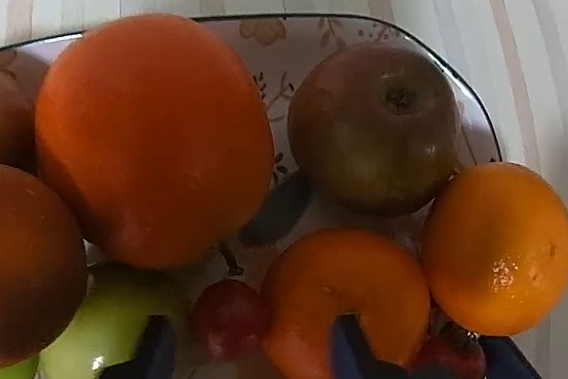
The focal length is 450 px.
**Question:** is the small red tomato near 231,313 down or up from the fruit plate near 280,50 in the frame
Format: JSON
**Answer:** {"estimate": "down"}

**Question:** I'm curious, is the small red tomato near 231,313 narrower than 0.5 inches? Format: JSON
**Answer:** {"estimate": false}

